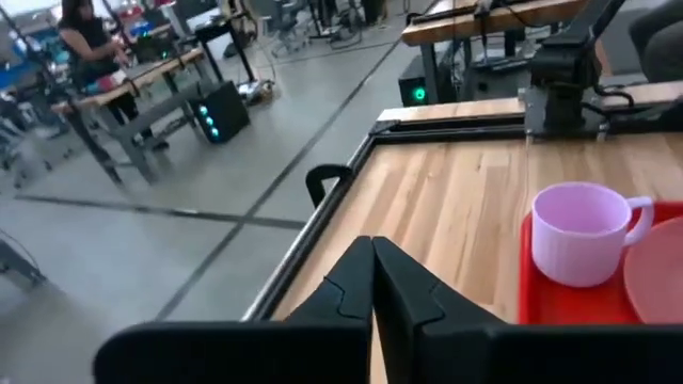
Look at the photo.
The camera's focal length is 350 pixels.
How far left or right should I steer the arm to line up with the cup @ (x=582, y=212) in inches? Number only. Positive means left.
-10.0
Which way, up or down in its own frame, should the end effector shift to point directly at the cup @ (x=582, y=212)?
down
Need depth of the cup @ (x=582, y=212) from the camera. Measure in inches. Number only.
15.0
